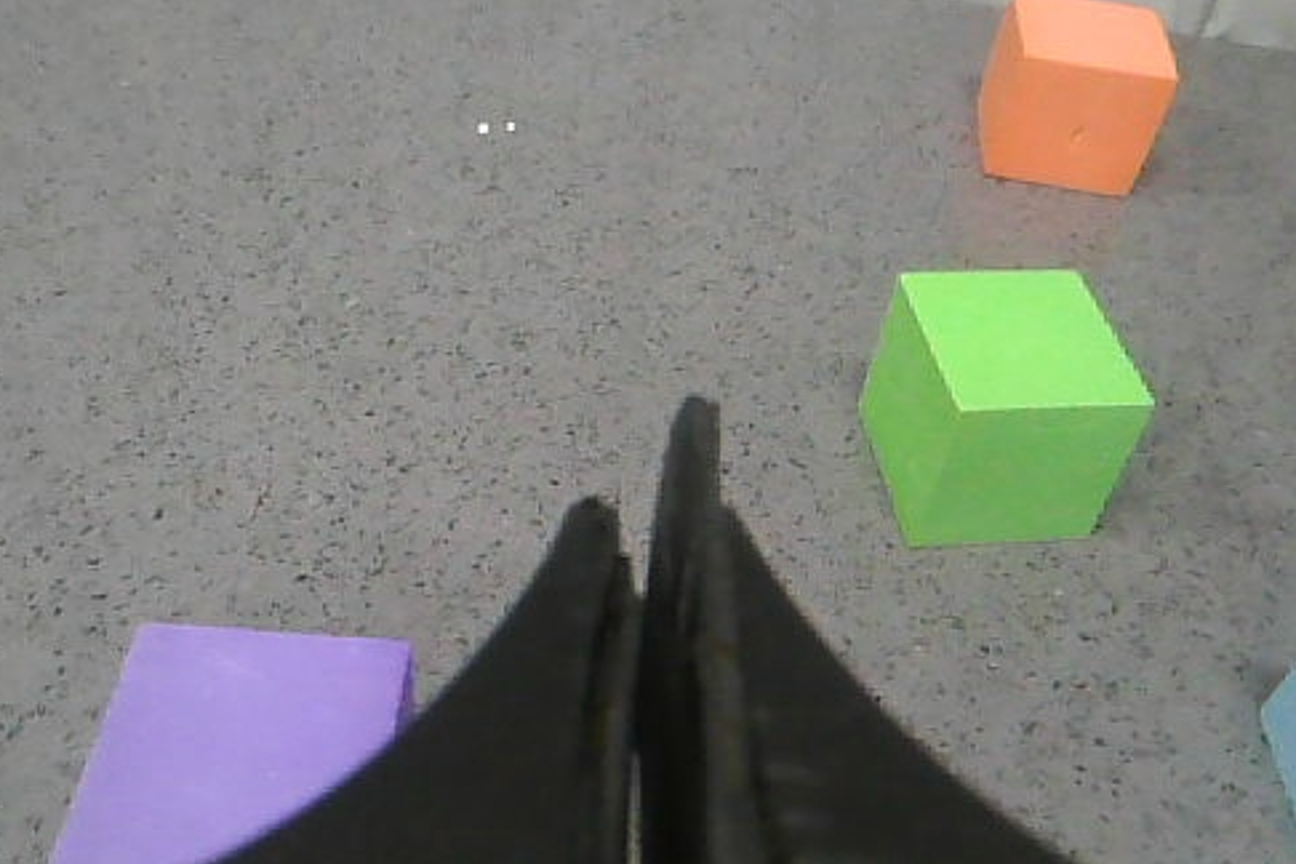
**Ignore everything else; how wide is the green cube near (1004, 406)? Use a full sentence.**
The breadth of the green cube near (1004, 406) is about 9.4 cm.

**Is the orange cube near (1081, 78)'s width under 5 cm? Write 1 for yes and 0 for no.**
0

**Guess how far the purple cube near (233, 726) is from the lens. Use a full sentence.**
The purple cube near (233, 726) is at a depth of 27.5 cm.

